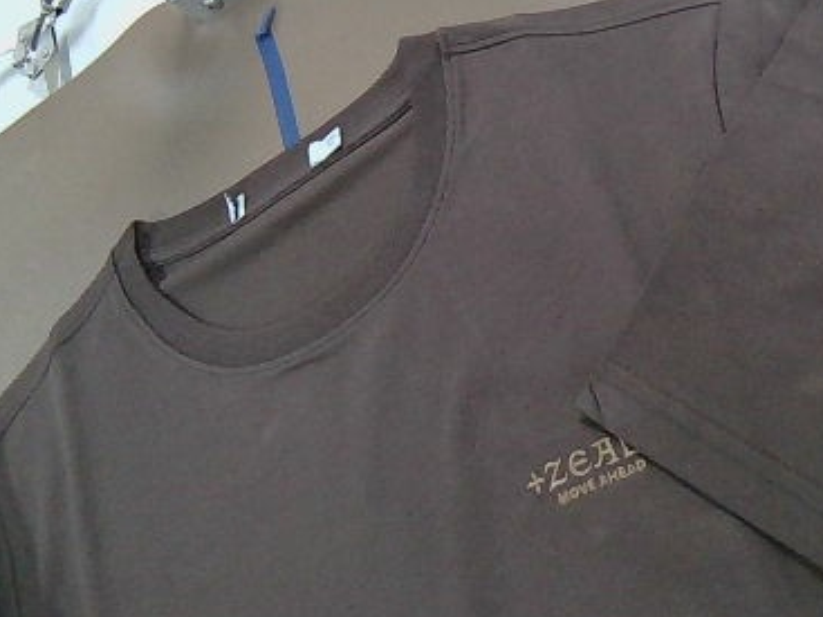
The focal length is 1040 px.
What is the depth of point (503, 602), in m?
0.371
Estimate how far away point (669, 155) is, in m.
0.393
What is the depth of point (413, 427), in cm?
41.0
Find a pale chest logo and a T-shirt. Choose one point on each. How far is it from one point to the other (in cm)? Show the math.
Pale chest logo: pixel (606, 461), depth ≈ 36.8 cm
T-shirt: pixel (546, 443), depth ≈ 38.1 cm
Difference across the image ≈ 2.2 cm
Depth difference = 38.1 − 36.8 = 1.3 cm
Distance = √(difference across the image² + depth difference²) = √(2.2² + 1.3²) = 2.6 cm
